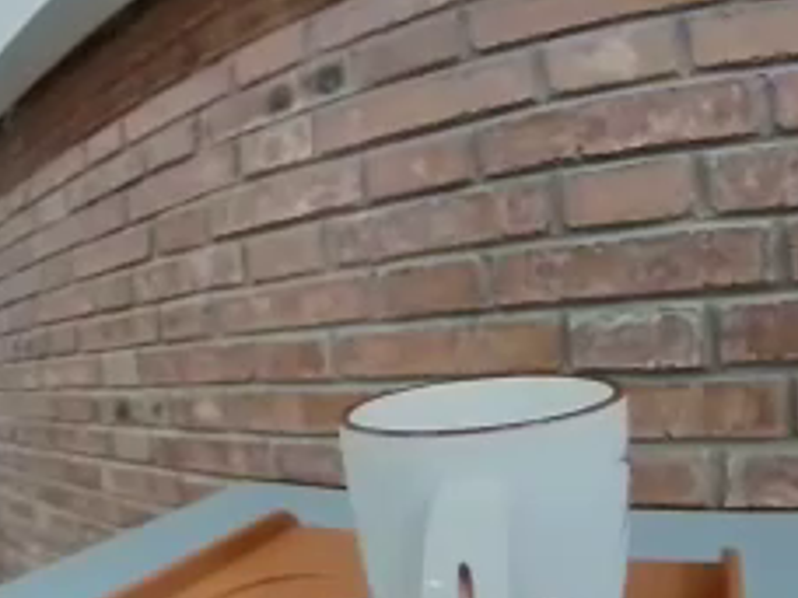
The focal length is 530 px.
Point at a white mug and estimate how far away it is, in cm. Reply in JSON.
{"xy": [488, 487], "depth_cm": 10.9}
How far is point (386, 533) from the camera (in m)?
0.118
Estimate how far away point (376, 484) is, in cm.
12.0
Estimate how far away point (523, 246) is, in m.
0.439
